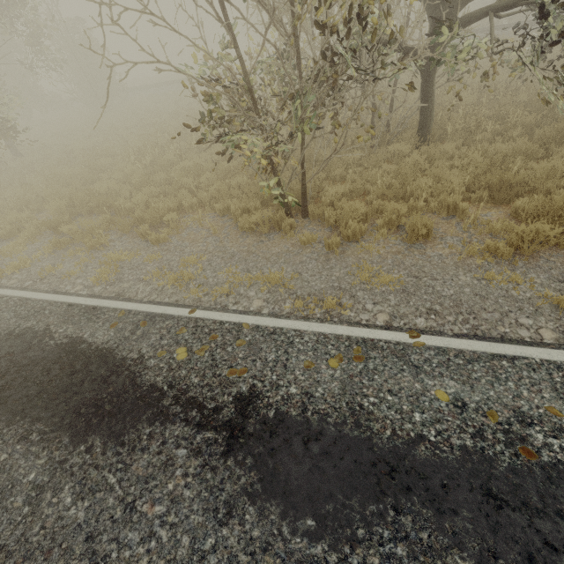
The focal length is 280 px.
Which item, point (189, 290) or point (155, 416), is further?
point (189, 290)

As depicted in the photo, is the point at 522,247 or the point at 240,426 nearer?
the point at 240,426

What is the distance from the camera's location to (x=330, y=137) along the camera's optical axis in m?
9.31

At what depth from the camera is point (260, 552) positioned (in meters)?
2.34

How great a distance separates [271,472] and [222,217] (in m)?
5.97

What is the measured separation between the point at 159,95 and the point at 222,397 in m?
28.6

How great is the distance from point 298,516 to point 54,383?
12.1 ft

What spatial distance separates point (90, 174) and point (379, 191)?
1055 cm

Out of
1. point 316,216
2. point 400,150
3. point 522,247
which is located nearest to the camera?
point 522,247

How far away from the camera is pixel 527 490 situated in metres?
2.40

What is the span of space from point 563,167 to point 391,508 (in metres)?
7.48

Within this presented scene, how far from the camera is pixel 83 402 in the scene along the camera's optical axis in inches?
144

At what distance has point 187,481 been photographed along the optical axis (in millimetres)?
2801

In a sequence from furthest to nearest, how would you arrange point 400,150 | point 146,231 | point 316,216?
point 400,150, point 146,231, point 316,216

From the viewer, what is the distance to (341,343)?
380 cm

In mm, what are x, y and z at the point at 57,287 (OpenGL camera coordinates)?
(-4778, -122, -6008)

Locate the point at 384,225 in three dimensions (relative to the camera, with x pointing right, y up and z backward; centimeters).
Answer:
(209, 116, -575)

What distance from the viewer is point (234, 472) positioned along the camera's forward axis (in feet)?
9.19

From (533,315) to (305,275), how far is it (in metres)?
3.34

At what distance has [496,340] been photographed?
3562mm

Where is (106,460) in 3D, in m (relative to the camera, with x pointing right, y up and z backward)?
(-1.91, -1.94, -3.06)

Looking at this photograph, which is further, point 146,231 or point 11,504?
point 146,231

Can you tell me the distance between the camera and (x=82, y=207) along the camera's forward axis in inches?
342
